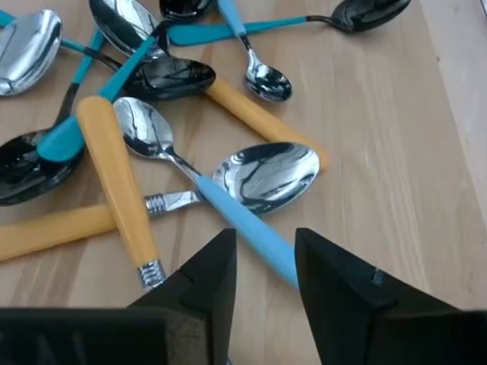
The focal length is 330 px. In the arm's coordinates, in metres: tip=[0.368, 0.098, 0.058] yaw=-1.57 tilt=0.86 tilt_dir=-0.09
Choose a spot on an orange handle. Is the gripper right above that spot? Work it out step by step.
Orange handle: at (94, 112)
Where the gripper would land: (239, 282)
Gap right in the image ≈ -0.079 m
Gap up in the image ≈ 0.079 m
Image right, in the arm's axes = (cos(yaw), sin(yaw)) = (cos(-1.57), sin(-1.57)) = (0.001, -1.000)
Image up, in the arm's axes = (-sin(yaw), cos(yaw)) = (1.000, 0.001)
Move = gap right × image right + gap up × image up = -0.079 × (0.001, -1.000) + 0.079 × (1.000, 0.001) = (0.079, 0.079) m
Goal = tip + move = (0.368, 0.098) + (0.079, 0.079) = (0.447, 0.177) m
Length of the move = √(0.079² + 0.079²) = 0.112 m
Lined up (within 0.02 m)? 0.112 ≥ 0.02, so no
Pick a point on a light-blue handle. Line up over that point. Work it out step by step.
Light-blue handle: at (270, 246)
Where the gripper would land: (239, 282)
Gap right in the image ≈ 0.014 m
Gap up in the image ≈ 0.015 m
Image right, in the arm's axes = (cos(yaw), sin(yaw)) = (cos(-1.57), sin(-1.57)) = (0.001, -1.000)
Image up, in the arm's axes = (-sin(yaw), cos(yaw)) = (1.000, 0.001)
Move = gap right × image right + gap up × image up = 0.014 × (0.001, -1.000) + 0.015 × (1.000, 0.001) = (0.015, -0.014) m
Goal = tip + move = (0.368, 0.098) + (0.015, -0.014) = (0.383, 0.084) m
Length of the move = √(0.015² + (-0.014)²) = 0.021 m
Lined up already (within 0.02 m)? 0.021 ≥ 0.02, so no
